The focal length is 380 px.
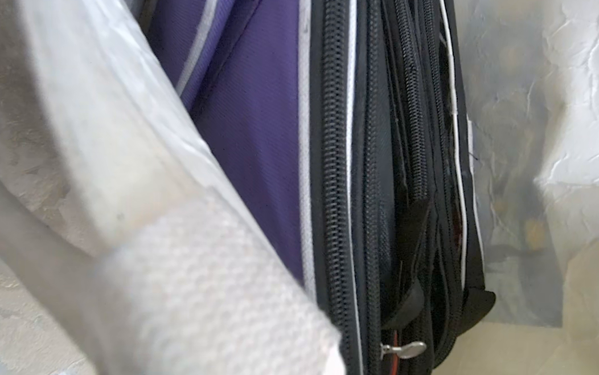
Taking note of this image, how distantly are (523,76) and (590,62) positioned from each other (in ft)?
0.113

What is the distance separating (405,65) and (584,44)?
105 mm

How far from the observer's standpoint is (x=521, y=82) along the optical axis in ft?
0.756

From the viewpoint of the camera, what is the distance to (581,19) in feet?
0.675

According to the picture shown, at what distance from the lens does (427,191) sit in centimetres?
19.7

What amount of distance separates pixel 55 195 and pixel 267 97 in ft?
0.544

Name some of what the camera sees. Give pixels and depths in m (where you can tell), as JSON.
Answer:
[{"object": "purple case", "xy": [244, 89], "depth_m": 0.146}, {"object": "webbing handle", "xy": [214, 309]}]

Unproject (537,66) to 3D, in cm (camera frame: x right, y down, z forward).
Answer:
(14.1, -6.6, 22.3)

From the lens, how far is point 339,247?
0.136 metres

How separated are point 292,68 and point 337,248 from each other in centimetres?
6.2

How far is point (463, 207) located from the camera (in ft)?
0.767

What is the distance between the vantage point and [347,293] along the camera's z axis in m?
0.138

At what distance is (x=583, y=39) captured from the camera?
20.5cm

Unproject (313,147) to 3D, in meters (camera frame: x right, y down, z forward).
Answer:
(0.005, -0.013, 0.136)

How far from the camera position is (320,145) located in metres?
0.136
